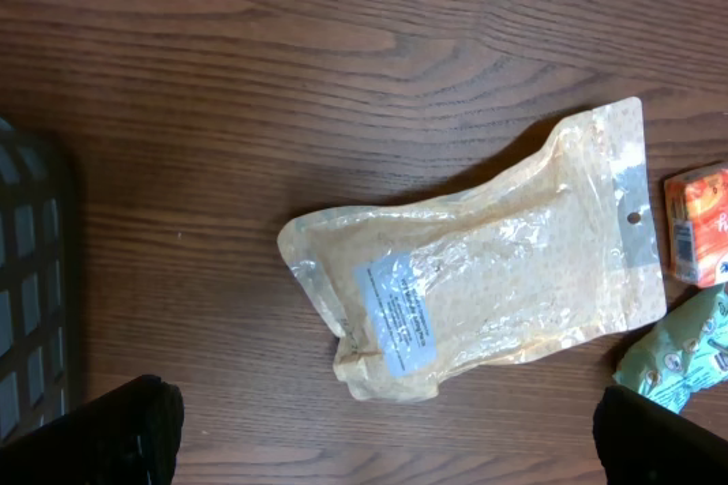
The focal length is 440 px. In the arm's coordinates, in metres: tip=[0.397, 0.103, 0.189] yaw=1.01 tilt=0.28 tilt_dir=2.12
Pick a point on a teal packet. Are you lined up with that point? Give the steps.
Teal packet: at (695, 353)
Spot straight below the gripper: (345, 245)
Offset right in the image ≈ 0.237 m
Offset up in the image ≈ -0.078 m
Image right, in the arm's axes = (cos(yaw), sin(yaw)) = (cos(1.01), sin(1.01)) = (0.532, 0.847)
Image up, in the arm's axes = (-sin(yaw), cos(yaw)) = (-0.847, 0.532)
Move = offset right × image right + offset up × image up = 0.237 × (0.532, 0.847) + (-0.078) × (-0.847, 0.532) = (0.192, 0.159) m
Goal = tip + move = (0.397, 0.103) + (0.192, 0.159) = (0.589, 0.262) m
Distance to move = √(0.192² + 0.159²) = 0.249 m
Lined up (within 0.02 m)? 0.249 ≥ 0.02, so no
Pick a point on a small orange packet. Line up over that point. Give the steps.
Small orange packet: at (716, 199)
Spot straight below the gripper: (345, 245)
Offset right in the image ≈ 0.236 m
Offset up in the image ≈ 0.027 m
Image right, in the arm's axes = (cos(yaw), sin(yaw)) = (cos(1.01), sin(1.01)) = (0.532, 0.847)
Image up, in the arm's axes = (-sin(yaw), cos(yaw)) = (-0.847, 0.532)
Move = offset right × image right + offset up × image up = 0.236 × (0.532, 0.847) + 0.027 × (-0.847, 0.532) = (0.103, 0.214) m
Goal = tip + move = (0.397, 0.103) + (0.103, 0.214) = (0.500, 0.317) m
Distance to move = √(0.103² + 0.214²) = 0.237 m
Lined up before moving (within 0.02 m)? 0.237 ≥ 0.02, so no
